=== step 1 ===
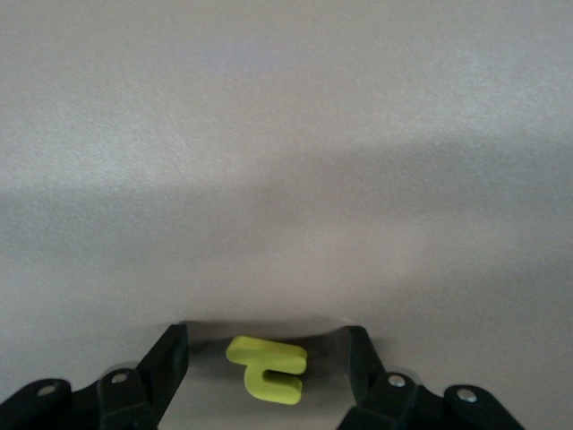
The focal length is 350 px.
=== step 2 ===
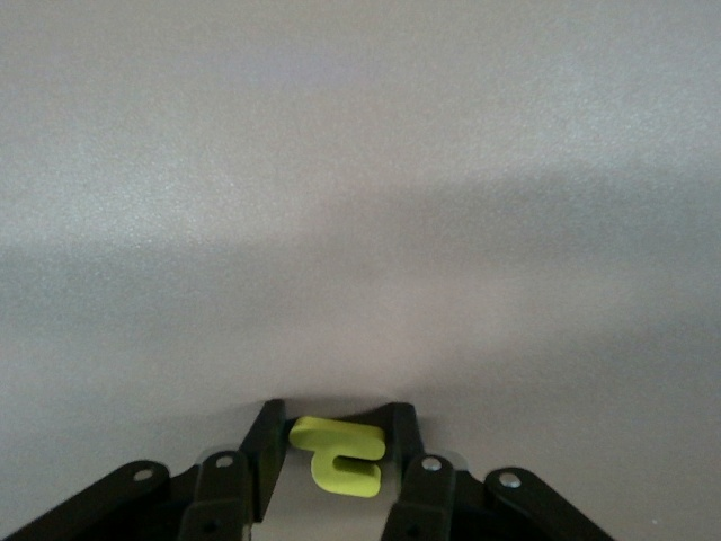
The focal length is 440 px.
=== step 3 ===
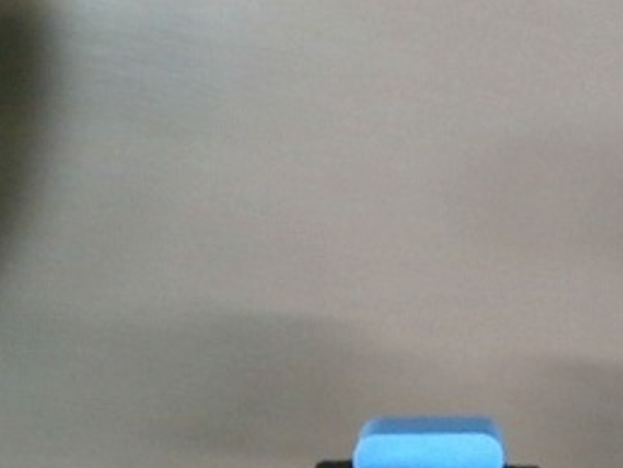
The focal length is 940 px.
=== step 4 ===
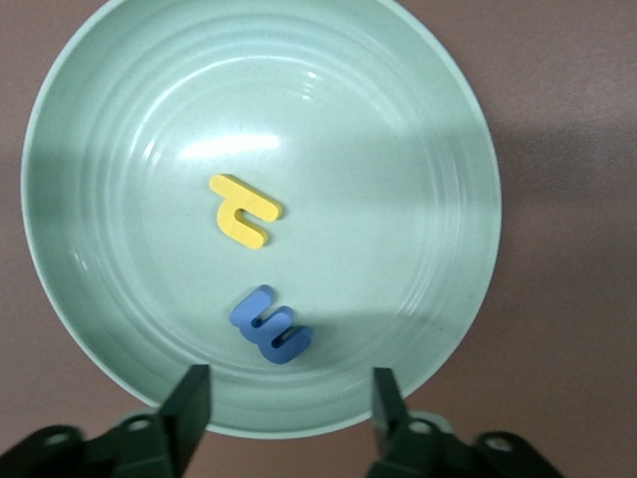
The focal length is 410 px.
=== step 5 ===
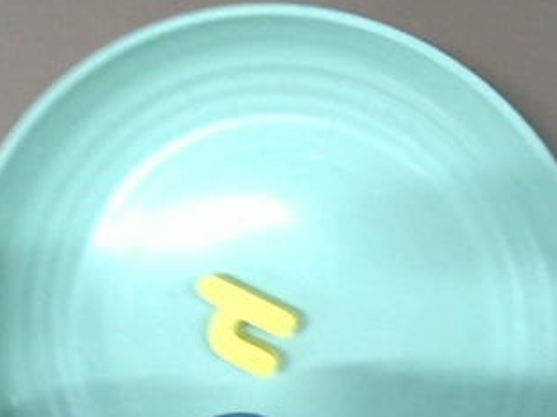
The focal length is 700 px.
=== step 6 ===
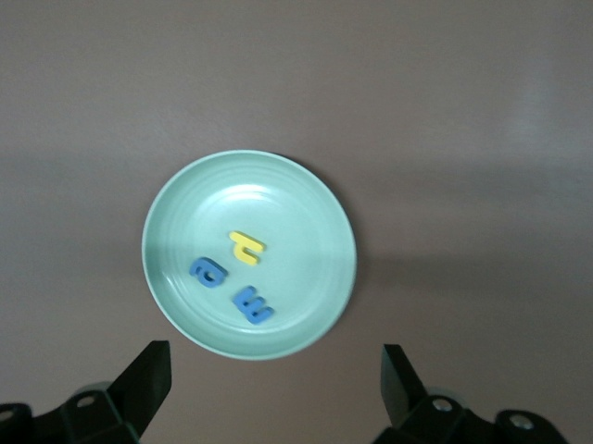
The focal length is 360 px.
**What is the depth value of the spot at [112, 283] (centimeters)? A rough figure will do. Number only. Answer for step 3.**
24

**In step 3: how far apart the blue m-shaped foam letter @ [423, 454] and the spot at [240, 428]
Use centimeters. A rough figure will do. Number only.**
10

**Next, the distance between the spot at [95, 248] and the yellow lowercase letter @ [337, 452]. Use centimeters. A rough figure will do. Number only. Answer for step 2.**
11

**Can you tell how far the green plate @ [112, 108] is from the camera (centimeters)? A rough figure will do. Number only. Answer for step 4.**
18

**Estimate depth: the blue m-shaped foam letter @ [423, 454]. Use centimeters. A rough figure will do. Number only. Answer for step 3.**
15

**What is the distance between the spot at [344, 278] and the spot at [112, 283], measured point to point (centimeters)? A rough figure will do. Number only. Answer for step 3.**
6

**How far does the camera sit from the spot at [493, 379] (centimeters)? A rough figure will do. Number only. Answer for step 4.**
20

